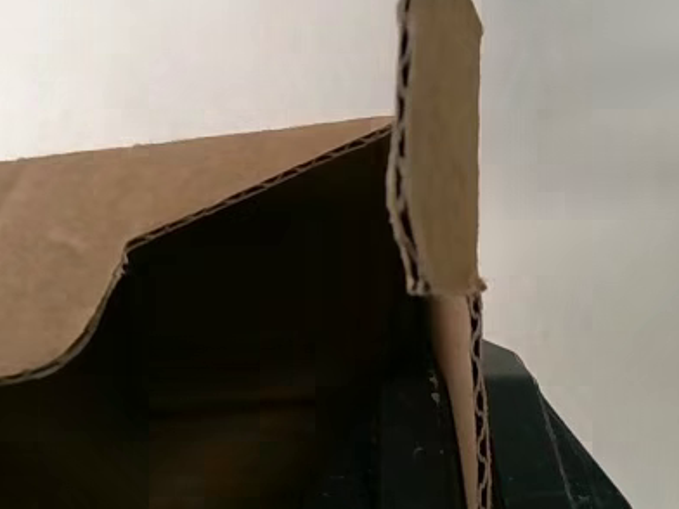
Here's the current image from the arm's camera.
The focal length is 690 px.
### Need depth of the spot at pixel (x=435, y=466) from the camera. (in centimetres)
6.2 cm

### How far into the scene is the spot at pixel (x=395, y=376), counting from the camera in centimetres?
7.3 cm

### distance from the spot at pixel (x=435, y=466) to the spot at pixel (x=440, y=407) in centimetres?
0.7 cm

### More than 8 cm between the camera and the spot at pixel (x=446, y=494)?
no

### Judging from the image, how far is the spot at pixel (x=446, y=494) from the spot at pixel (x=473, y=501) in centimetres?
0.3 cm

